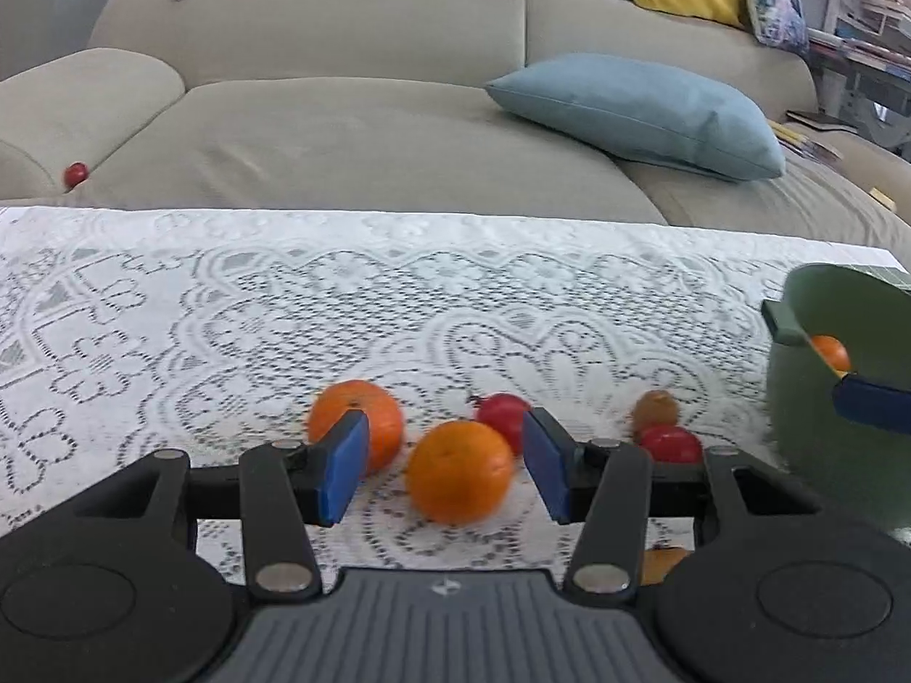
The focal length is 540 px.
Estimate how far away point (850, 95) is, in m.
1.340
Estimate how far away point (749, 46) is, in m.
1.237
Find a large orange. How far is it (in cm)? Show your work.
Pixel: (460, 470)
Endpoints: (409, 456), (508, 489)
Apparent size = √((508 - 409)² + (489 - 456)²) = 104 px
Actual size ≈ 4.3 cm
Depth = focal length × actual size / apparent size = 540 × 4.3 / 104 = 22.3 cm
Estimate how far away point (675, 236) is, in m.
0.529
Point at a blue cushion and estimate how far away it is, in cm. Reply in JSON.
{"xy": [637, 110], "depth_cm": 70.1}
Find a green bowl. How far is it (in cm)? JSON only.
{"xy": [883, 477], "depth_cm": 18.5}
